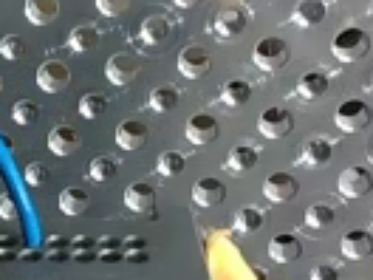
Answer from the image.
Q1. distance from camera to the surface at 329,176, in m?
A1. Its depth is about 0.251 m.

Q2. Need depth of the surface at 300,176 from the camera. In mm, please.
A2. It's roughly 251 mm from the lens.

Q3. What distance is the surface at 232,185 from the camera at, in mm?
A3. Roughly 252 mm.

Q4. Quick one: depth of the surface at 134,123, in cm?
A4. It's 24.9 cm away.

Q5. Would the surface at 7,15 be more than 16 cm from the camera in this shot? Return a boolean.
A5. true

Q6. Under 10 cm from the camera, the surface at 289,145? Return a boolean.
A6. false

